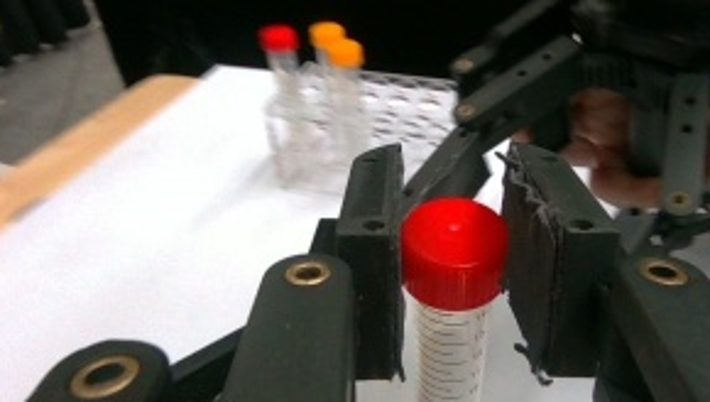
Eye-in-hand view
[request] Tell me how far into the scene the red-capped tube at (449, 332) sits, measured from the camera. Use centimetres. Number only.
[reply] 8.9
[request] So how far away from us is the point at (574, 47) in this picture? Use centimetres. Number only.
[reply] 18.0
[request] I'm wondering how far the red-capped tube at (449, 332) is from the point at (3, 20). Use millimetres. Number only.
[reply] 2549
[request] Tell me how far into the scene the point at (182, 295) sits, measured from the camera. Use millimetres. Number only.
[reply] 355
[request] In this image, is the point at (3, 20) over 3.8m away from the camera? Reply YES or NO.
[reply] NO
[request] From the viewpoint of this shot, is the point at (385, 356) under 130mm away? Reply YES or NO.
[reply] YES
